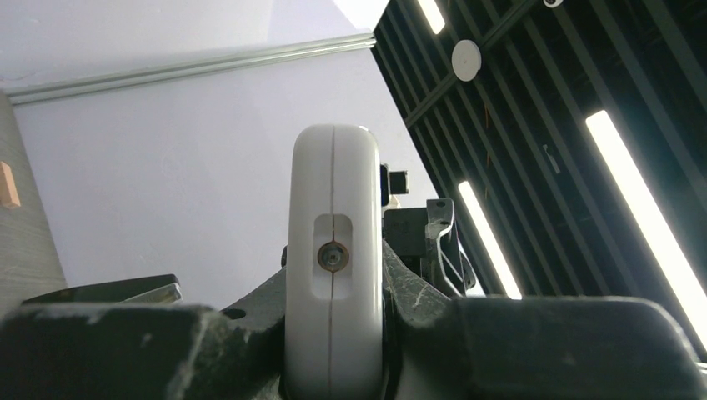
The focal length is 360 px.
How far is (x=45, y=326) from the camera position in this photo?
0.03 metres

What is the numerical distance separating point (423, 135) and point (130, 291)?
2.98 m

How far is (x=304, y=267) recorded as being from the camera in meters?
0.07

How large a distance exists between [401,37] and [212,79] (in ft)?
8.49

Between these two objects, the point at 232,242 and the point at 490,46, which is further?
the point at 490,46

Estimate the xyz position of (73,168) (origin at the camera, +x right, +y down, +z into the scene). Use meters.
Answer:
(-0.620, -0.071, 0.789)

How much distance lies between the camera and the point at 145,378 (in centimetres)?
3.0

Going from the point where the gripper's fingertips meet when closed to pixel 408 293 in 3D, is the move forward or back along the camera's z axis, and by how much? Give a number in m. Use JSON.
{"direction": "back", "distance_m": 0.062}

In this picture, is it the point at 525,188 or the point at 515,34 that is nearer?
the point at 515,34

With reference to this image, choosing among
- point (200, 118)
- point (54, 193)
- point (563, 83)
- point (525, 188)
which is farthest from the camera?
point (525, 188)

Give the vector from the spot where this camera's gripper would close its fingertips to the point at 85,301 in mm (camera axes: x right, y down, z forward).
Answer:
(-393, 130, 378)

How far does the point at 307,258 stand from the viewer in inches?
2.74

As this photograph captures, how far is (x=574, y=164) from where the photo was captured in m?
2.31

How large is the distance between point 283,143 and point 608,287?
2406 millimetres

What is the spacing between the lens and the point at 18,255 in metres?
0.56

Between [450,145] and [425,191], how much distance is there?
6.739 ft

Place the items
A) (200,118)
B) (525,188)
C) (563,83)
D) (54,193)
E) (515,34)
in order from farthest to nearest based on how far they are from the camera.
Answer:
(525,188) > (515,34) > (563,83) > (200,118) > (54,193)

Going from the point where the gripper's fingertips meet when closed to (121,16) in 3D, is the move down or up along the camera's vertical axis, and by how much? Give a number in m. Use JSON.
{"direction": "up", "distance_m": 0.389}

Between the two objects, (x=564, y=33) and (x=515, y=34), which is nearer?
(x=564, y=33)

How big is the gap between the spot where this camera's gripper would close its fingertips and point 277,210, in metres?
0.79

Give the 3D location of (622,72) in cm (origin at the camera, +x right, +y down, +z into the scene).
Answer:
(159.6, -76.4, 211.4)

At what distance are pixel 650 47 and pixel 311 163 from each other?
8.993 feet

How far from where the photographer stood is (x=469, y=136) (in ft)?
9.50

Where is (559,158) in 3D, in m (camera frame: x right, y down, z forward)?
(1.425, -0.291, 2.481)

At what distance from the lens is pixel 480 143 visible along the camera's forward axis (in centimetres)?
291.2

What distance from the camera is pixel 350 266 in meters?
0.07

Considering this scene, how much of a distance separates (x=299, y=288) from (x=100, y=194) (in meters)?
0.91
